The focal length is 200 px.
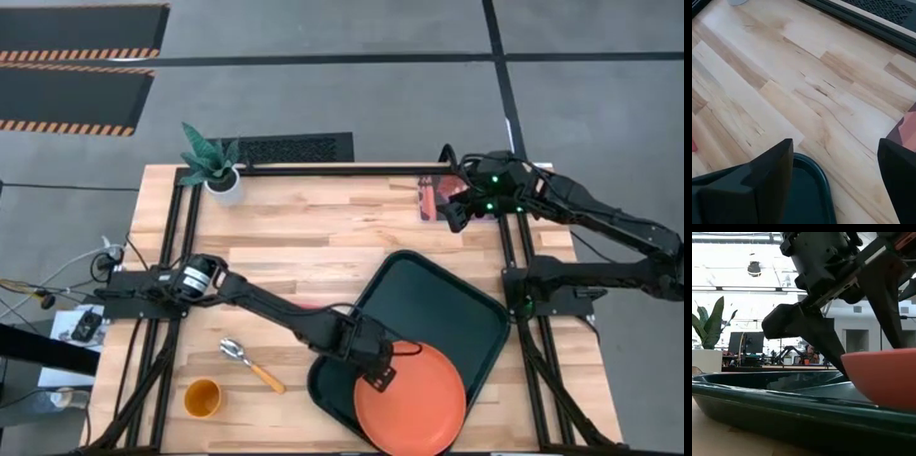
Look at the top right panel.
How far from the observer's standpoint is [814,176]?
1.054ft

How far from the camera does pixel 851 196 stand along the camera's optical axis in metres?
0.296

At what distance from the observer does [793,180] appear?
333mm

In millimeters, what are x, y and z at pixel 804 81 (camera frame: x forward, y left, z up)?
(402, -3, 60)

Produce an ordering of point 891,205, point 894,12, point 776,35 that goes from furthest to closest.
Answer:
point 894,12, point 776,35, point 891,205

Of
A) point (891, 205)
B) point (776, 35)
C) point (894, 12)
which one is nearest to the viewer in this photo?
point (891, 205)

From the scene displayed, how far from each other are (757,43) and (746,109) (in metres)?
0.170

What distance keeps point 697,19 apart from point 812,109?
48.5 cm

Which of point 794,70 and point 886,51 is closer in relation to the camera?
point 886,51

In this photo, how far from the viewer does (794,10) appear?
491mm

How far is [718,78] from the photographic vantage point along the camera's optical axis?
0.486m

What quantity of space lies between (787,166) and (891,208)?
248 millimetres

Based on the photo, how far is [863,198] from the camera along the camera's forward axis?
0.289 meters

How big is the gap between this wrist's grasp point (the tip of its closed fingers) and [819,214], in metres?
0.234

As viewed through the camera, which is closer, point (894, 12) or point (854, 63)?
point (854, 63)

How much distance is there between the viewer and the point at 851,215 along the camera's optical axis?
28.7cm

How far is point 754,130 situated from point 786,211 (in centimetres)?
16.0

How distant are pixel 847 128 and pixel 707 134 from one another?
288 mm

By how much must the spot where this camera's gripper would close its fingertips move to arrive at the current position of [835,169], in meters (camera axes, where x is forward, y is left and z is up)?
(0.211, -0.032, -0.071)

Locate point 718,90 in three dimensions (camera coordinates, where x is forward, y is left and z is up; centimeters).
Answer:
(47.1, 19.2, 4.8)

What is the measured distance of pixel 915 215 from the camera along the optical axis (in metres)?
0.070

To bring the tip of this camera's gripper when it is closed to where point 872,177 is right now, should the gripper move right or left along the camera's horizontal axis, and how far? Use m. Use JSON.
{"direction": "right", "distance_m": 0.084}

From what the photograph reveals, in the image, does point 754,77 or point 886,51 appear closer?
point 886,51

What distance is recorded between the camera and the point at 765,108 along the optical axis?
40.9 centimetres

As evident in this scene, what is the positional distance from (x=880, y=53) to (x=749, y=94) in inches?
10.76

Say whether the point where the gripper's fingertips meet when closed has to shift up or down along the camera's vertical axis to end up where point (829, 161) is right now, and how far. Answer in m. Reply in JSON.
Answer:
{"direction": "down", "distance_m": 0.061}

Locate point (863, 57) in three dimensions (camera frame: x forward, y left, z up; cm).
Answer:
(37.8, -11.3, 10.4)
